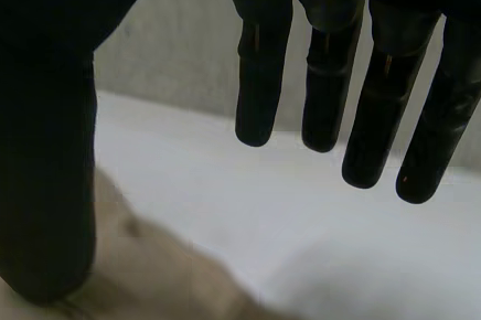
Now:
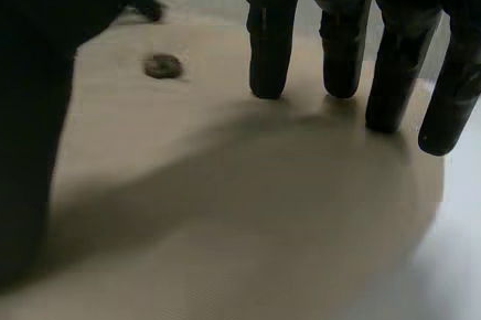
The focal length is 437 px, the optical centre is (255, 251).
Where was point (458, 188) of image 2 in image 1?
[253, 222]
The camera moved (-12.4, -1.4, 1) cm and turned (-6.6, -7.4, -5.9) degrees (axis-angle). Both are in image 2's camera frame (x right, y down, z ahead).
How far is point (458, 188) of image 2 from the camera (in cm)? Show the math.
Same point in image 1: (253, 222)
Lens distortion: small
Without the rotation = (253, 222) rotated by (6.6, 7.4, 5.9) degrees = (316, 173)
Parallax in x = 316 - 458 = -142 px
Pixels from centre = 316 - 255 = 61 px
Depth = (focal length · move right - pixels from centre · move ahead) / parallax = (437 · (-12.4) - 61 · 1) / (-142) = (-5418.8 - 61) / (-142) = -5479.8 / (-142) = 38.6 cm
